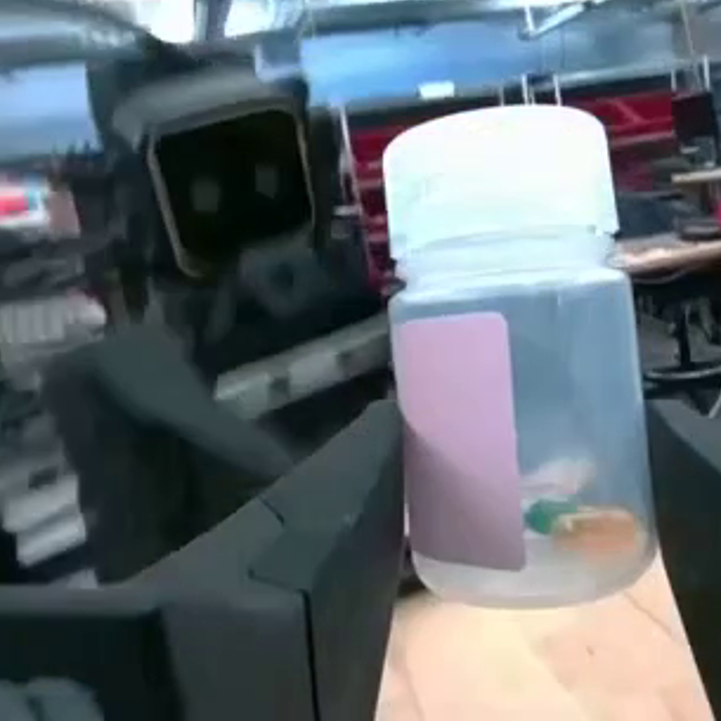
Question: Along its longest axis, how long is the white cap located at 499,169?
A. 0.14 meters B. 0.30 meters C. 0.03 meters D. 0.07 meters
Answer: C

Question: The white cap located at 499,169 less wide than 0.03 meters?
A. No B. Yes
Answer: B

